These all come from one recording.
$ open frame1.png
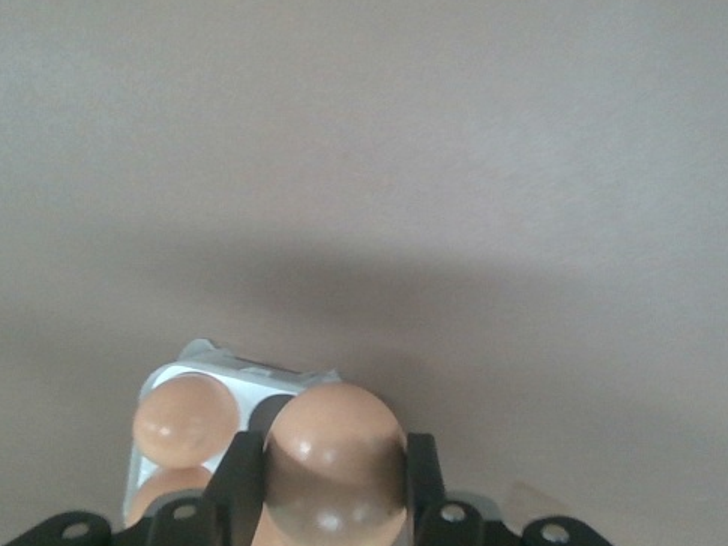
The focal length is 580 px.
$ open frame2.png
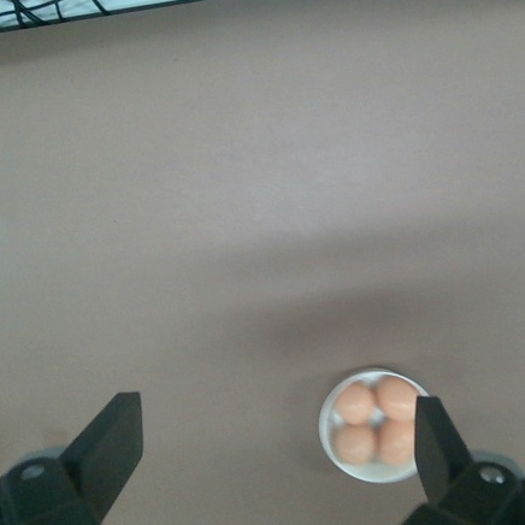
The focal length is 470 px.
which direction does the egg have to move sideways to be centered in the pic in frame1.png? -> right
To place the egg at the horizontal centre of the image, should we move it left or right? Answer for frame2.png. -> left
